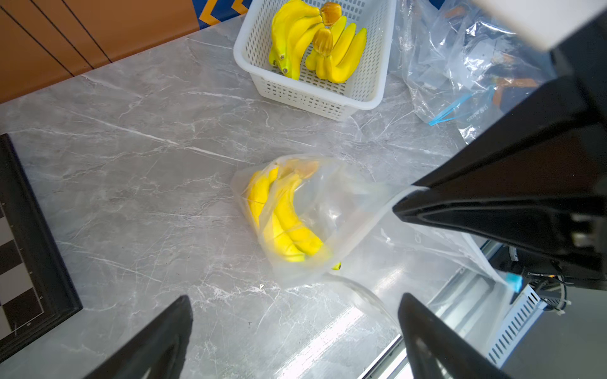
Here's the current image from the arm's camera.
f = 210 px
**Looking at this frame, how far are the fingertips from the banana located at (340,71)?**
The banana located at (340,71) is 17.4 in away.

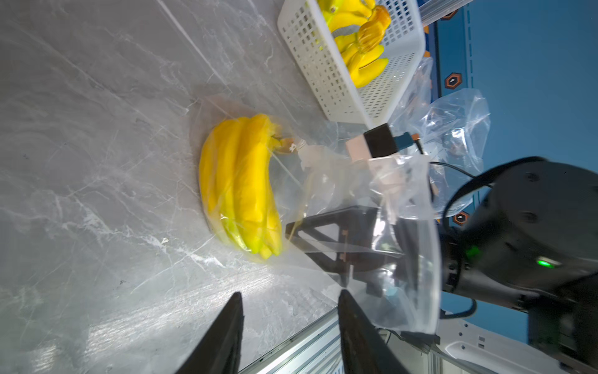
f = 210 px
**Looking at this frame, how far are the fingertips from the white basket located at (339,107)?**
The white basket located at (339,107) is 13.4 in away.

